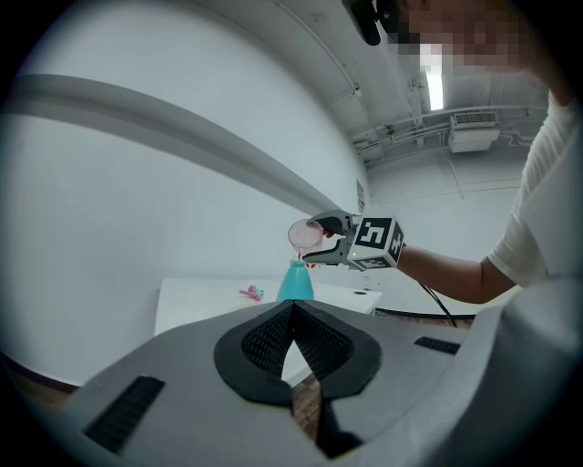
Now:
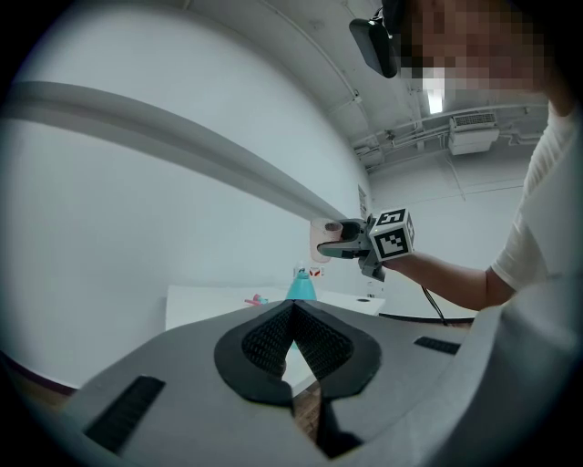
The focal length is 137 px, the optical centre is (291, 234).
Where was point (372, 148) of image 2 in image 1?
[371, 142]
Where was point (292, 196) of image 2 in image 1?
[290, 188]
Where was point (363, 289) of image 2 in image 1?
[360, 283]
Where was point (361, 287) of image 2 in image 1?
[357, 281]
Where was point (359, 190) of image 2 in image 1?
[357, 184]
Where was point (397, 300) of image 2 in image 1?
[393, 295]
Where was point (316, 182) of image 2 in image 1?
[314, 175]
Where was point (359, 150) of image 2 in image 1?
[358, 145]
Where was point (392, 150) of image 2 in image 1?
[391, 145]
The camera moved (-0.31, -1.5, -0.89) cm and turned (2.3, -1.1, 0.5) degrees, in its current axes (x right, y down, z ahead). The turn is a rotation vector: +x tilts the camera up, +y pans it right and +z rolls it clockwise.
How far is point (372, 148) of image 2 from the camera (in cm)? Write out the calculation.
In image 1: (371, 142)
Lens distortion: too large to triangulate
Depth ~ 227.5 cm
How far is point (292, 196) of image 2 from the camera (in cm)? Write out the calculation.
In image 1: (290, 188)
Lens distortion: small
Corrected for the turn = (290, 188) rotated by (-2.3, 1.1, -0.5) degrees = (292, 194)
Shift in y = 194 - 196 = -2 px, too small to triangulate
Depth ~ 111.7 cm
